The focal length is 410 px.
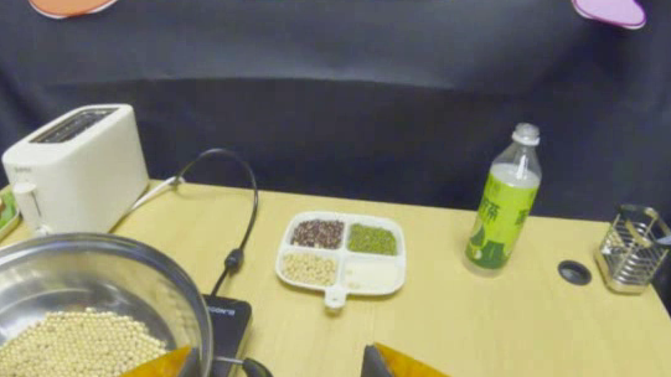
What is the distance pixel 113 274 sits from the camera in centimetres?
27.8

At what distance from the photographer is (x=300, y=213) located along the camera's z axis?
563 millimetres

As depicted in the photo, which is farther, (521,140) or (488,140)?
(488,140)

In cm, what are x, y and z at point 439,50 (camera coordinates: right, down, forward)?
(17.7, -25.7, 60.6)

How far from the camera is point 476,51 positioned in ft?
1.974

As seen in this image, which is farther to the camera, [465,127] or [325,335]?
[465,127]

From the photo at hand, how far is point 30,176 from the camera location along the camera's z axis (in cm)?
37.3

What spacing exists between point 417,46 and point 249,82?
287 millimetres

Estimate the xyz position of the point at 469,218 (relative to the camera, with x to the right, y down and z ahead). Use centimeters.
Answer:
(21.8, 5.4, 61.7)

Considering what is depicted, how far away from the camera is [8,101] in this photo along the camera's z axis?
61.6cm

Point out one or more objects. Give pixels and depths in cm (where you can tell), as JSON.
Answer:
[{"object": "white divided dish", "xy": [341, 252], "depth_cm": 48.9}, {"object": "wire holder", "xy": [633, 247]}, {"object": "tabletop", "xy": [536, 352], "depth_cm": 36.9}, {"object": "green bottle", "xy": [505, 201], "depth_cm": 43.2}]

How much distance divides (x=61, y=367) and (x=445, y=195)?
2.209 feet

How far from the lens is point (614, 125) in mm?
639

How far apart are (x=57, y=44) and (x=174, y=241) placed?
1.657 feet

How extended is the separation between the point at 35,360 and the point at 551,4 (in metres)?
0.858

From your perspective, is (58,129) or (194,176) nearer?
(58,129)

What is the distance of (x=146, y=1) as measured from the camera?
0.555 metres

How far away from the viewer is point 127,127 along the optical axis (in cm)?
52.9
